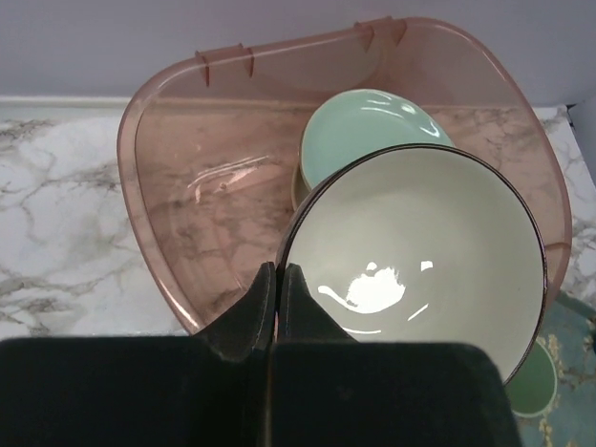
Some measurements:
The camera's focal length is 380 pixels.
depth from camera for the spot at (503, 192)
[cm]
15.0
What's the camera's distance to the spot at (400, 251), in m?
0.176
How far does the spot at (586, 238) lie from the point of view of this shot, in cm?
57.6
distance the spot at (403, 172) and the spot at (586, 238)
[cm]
58.7
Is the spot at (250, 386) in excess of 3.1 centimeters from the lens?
yes
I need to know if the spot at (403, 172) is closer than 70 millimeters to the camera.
no
